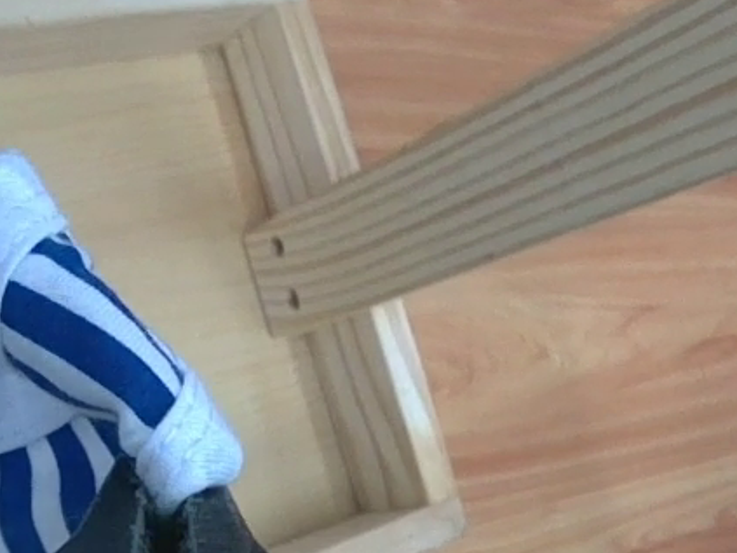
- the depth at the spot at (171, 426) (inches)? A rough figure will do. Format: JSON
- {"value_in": 5}
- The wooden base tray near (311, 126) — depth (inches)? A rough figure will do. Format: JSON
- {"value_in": 18}
